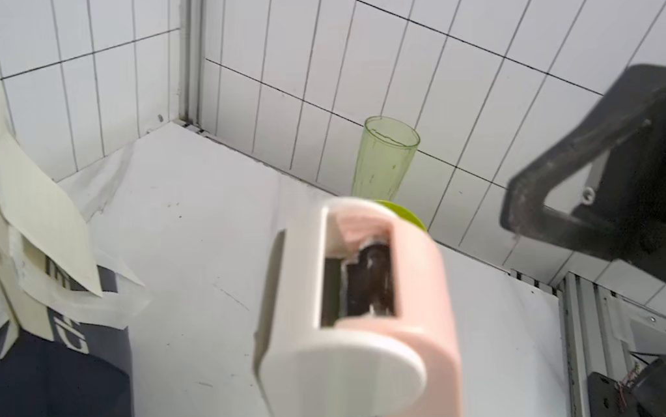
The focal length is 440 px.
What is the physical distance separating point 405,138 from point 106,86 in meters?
0.433

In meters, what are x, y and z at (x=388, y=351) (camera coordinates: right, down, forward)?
(0.010, 0.023, 0.073)

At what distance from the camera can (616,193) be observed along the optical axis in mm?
164

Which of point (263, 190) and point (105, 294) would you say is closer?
point (105, 294)

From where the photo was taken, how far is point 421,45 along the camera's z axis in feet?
2.161

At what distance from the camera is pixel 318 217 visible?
0.290 ft

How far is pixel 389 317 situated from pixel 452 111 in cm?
64.8

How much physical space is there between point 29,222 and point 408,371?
9.30 inches

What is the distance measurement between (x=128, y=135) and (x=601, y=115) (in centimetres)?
71.1

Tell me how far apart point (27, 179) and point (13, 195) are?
32 mm

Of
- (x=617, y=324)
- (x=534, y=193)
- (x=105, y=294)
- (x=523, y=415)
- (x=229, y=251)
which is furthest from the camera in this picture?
(x=617, y=324)

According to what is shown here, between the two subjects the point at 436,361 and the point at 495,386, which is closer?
the point at 436,361

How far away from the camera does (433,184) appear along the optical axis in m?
0.743

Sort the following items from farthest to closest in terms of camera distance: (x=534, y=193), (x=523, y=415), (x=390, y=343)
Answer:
(x=523, y=415) → (x=534, y=193) → (x=390, y=343)

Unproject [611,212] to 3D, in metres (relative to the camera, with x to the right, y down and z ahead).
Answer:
(0.104, 0.002, 0.165)

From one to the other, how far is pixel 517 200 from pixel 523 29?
21.94 inches

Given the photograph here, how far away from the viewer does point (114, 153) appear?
66.3 cm

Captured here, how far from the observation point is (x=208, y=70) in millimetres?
808

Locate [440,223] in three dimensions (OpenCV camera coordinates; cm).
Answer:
(18.8, 2.7, 76.8)

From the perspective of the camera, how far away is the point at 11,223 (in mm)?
212

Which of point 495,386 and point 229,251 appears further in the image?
point 229,251

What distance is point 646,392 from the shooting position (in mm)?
411

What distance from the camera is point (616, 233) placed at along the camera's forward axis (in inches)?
6.50
